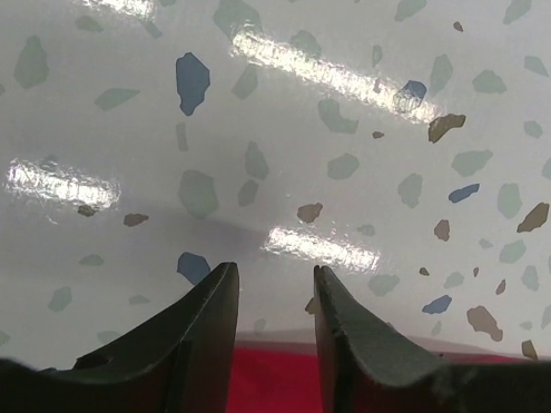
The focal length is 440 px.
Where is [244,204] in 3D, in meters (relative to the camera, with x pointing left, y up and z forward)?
(0.012, 0.001, 0.177)

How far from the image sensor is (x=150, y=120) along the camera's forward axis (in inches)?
6.32

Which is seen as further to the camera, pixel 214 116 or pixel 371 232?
pixel 371 232

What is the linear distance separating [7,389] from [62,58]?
0.141 metres

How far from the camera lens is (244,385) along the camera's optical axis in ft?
0.620

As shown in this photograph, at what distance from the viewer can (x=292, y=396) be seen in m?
0.199

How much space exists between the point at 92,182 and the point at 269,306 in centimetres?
8.9

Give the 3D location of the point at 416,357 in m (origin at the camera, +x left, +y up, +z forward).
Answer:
(-0.024, -0.025, 0.071)

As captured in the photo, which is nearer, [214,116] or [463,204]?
[214,116]

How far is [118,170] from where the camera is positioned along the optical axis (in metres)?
0.163

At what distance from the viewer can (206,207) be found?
174mm

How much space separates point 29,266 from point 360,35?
0.154 metres

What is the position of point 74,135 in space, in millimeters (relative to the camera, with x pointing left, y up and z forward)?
(71, 25, 157)

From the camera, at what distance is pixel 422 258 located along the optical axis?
20.2 centimetres

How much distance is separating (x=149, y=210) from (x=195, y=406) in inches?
3.90

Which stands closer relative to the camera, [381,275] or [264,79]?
[264,79]

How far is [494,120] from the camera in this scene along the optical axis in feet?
0.622

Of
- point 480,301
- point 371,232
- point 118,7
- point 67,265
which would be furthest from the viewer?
point 480,301

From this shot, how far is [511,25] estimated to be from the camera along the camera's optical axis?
17.9 cm

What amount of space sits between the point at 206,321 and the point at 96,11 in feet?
0.373

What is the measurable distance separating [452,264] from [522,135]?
0.226 feet

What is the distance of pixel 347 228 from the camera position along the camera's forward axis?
0.189 metres

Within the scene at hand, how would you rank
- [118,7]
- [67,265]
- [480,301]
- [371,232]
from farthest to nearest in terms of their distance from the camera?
[480,301], [371,232], [67,265], [118,7]
